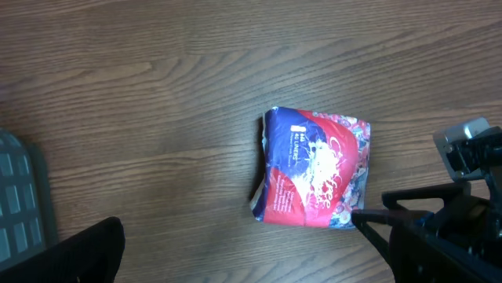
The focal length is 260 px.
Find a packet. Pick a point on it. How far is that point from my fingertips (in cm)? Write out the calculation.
Where the fingertips would meet: pixel (250, 232), depth ≈ 9.5 cm
Packet: pixel (318, 169), depth ≈ 28.1 cm
Forward = object depth - fingertip depth = 28.1 - 9.5 = 18.6 cm
Right of the fingertips ≈ 7.3 cm
Down from the fingertips ≈ -0.4 cm
Total distance = sqrt(forward^2 + right^2 + down^2) = sqrt(18.6^2 + 7.3^2 + (-0.4)^2) = 20.0 cm
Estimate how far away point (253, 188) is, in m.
0.337
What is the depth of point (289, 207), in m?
0.281
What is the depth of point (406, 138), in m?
0.358
